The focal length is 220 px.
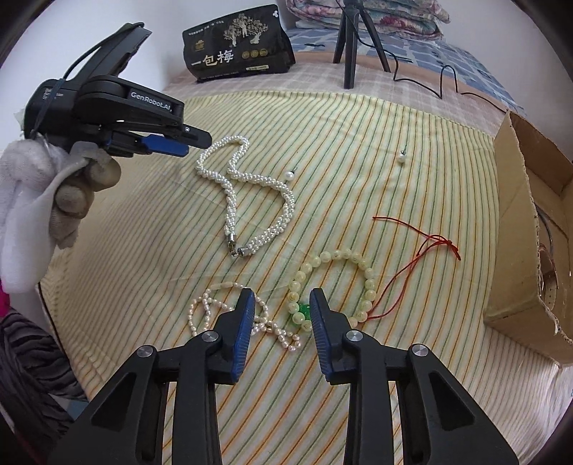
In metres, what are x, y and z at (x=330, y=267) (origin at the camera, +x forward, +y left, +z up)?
(0.148, -0.033, -0.020)

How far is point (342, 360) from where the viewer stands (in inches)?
2.73

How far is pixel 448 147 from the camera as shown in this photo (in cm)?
17.9

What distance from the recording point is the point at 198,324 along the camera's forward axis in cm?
14.4

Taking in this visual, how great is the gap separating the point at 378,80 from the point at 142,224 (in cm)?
40.3

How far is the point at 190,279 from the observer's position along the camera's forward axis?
162 mm

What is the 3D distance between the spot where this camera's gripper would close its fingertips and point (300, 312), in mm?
16

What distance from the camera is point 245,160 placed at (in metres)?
0.21

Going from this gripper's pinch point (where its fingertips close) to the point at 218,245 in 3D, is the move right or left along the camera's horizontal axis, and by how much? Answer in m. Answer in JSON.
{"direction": "left", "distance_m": 0.052}

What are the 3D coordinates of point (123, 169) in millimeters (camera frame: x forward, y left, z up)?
(266, 246, 107)

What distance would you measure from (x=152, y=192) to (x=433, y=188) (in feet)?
0.96

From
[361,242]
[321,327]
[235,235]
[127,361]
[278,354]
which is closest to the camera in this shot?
[127,361]

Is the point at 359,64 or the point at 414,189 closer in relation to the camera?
the point at 414,189

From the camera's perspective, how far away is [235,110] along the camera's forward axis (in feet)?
0.89

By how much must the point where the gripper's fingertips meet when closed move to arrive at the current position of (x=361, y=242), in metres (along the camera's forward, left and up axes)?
(0.021, -0.056, 0.033)

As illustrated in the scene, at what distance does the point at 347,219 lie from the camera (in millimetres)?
160

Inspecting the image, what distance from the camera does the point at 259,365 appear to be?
0.12 meters

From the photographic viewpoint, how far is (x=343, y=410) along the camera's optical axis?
0.10m

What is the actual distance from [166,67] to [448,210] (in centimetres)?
69.5

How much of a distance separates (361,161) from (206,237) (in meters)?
0.15

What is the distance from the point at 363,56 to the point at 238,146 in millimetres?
396

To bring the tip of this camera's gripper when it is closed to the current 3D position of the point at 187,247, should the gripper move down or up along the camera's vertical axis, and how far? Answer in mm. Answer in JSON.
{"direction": "up", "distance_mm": 28}

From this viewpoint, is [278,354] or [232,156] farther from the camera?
[232,156]

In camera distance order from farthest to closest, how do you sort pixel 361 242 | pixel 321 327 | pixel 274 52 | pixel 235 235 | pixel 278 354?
pixel 274 52
pixel 235 235
pixel 361 242
pixel 278 354
pixel 321 327

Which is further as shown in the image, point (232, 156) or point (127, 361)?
point (232, 156)

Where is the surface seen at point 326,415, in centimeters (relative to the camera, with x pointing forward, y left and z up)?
(10.2, -2.8, -11.0)

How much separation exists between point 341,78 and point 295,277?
0.34 m
